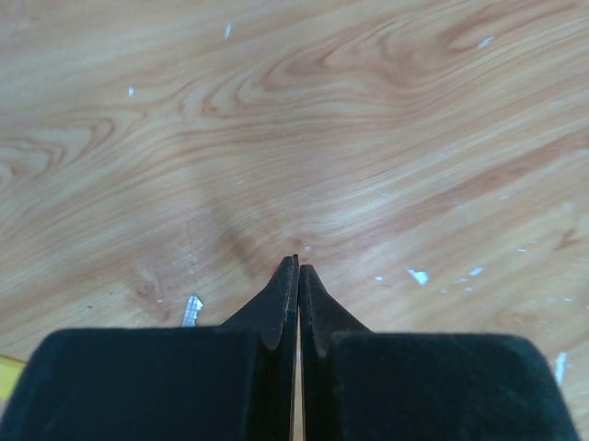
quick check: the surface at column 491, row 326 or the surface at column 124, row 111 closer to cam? the surface at column 124, row 111
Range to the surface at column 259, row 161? 8.4 in
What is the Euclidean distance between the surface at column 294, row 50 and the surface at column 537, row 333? 10.1 in
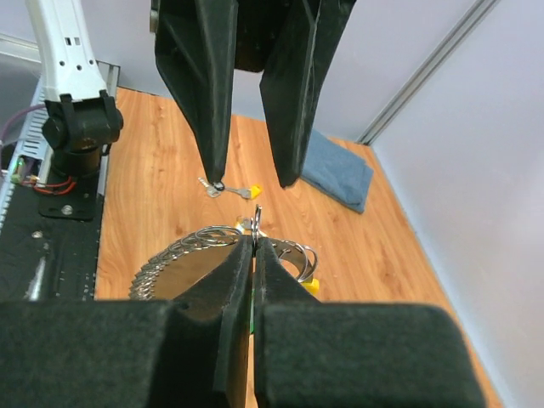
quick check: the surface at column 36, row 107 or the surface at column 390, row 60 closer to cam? the surface at column 36, row 107
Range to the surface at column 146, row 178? 22.8 in
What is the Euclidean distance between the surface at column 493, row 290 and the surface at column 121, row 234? 28.6 in
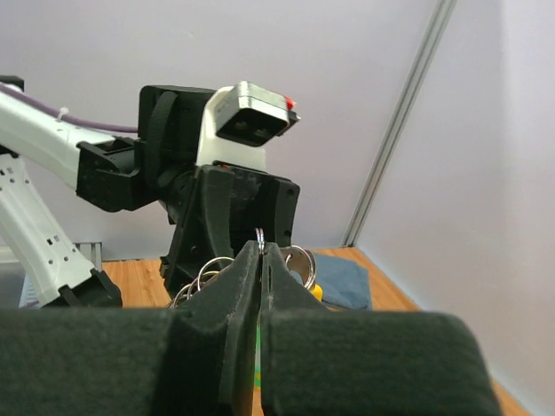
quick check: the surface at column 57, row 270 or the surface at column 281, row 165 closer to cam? the surface at column 57, row 270
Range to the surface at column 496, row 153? 29.2 in
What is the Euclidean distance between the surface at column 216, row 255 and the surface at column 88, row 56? 21.9 in
